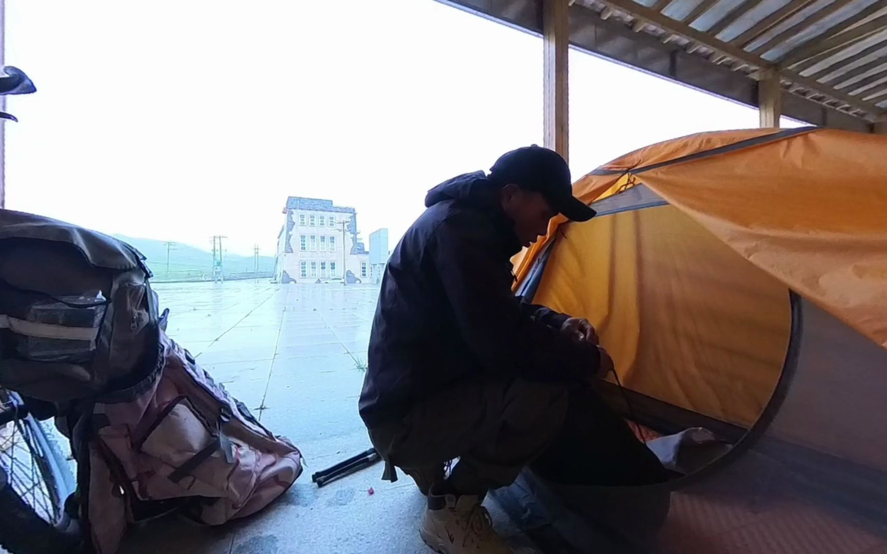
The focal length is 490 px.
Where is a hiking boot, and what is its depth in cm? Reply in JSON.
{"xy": [460, 527], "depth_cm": 117.3}
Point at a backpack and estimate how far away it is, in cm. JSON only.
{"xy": [178, 452], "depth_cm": 126.8}
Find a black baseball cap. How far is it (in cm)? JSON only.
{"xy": [542, 179], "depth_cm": 116.6}
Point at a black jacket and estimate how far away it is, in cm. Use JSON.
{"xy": [459, 307], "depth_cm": 107.9}
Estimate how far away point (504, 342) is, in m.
1.084
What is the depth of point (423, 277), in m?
1.146
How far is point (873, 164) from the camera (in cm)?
93.1
